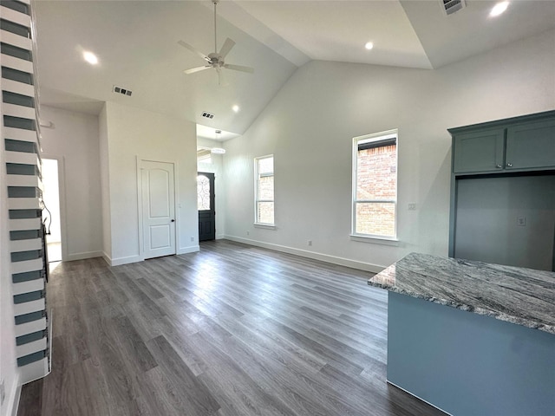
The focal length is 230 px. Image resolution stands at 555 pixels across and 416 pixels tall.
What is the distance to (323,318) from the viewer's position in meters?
2.62

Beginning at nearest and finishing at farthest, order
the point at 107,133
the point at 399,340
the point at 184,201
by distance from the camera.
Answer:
the point at 399,340 < the point at 107,133 < the point at 184,201

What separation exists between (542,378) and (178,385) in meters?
2.19

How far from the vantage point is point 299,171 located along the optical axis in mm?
5355

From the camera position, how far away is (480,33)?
2.63 metres

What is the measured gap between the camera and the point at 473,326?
132 cm

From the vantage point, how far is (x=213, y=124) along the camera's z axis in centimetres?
614

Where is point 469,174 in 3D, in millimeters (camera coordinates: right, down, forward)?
(2423, -421, 2896)

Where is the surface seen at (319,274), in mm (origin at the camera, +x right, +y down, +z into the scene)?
(753, 1187, 4109)

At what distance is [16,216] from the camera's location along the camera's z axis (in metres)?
1.69

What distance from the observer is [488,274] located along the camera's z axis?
5.32 ft

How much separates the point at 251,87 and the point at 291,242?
3780 millimetres

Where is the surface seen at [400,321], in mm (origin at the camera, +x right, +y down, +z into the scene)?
(852, 792, 1595)

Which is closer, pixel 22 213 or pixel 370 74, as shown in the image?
pixel 22 213

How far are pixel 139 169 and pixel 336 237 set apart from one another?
4.45 meters

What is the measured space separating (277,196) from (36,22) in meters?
4.89

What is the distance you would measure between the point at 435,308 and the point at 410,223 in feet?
8.63

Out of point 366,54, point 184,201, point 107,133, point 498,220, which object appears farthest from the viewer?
point 184,201

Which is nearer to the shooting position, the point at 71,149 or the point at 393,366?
the point at 393,366

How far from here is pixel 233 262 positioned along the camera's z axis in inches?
195

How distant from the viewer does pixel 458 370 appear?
1389 mm

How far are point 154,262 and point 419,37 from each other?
19.1ft

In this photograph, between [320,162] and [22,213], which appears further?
[320,162]
